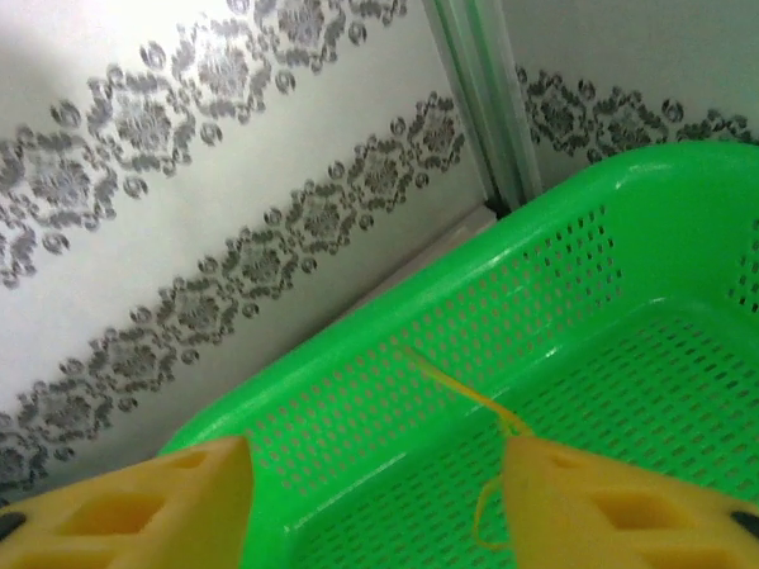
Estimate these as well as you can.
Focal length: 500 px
To center on the green basket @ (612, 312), the arm must translate right.
